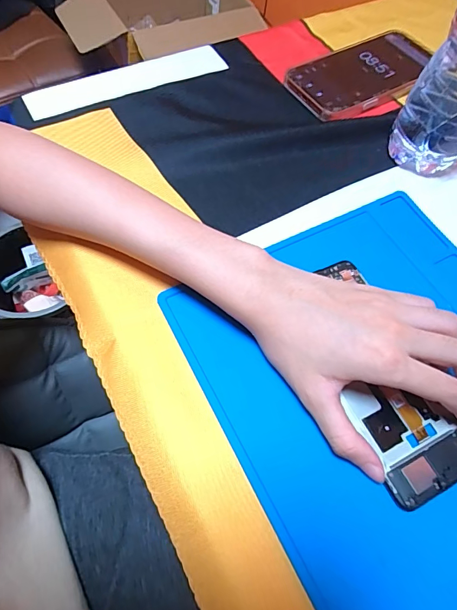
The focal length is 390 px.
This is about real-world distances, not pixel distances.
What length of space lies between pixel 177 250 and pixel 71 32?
32.04 inches

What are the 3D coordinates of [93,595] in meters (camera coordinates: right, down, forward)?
(-0.110, 0.233, 0.324)

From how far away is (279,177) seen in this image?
33.1 centimetres

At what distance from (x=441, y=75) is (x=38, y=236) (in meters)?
0.333

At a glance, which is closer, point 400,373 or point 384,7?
point 400,373

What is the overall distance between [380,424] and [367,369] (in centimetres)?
4.9

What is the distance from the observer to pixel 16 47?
90.4 cm

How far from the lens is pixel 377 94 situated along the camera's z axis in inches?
15.15

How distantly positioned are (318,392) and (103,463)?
0.866 ft

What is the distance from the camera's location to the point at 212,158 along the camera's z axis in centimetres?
33.3

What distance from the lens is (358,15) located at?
474 mm

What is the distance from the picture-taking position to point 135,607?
312 mm

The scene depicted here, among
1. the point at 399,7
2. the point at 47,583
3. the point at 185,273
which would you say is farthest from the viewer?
the point at 399,7

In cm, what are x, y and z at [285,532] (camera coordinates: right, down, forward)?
(3.0, 12.3, 22.2)

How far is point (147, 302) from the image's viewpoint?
0.272m

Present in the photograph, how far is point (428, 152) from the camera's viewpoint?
1.113 ft

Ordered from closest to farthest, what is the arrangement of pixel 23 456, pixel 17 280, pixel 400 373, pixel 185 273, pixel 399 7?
pixel 400 373, pixel 185 273, pixel 23 456, pixel 399 7, pixel 17 280

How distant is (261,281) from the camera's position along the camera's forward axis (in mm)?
239

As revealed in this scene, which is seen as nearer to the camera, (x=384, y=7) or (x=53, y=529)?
(x=53, y=529)

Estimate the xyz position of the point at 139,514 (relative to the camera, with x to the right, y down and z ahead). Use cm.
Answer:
(-7.4, 17.2, 33.2)

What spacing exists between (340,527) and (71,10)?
1006mm

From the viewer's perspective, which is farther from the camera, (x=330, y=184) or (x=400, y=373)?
(x=330, y=184)

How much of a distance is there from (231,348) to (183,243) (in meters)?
0.077
